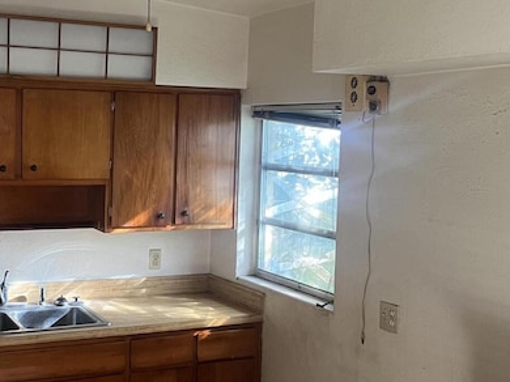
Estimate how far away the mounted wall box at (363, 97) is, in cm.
336.7
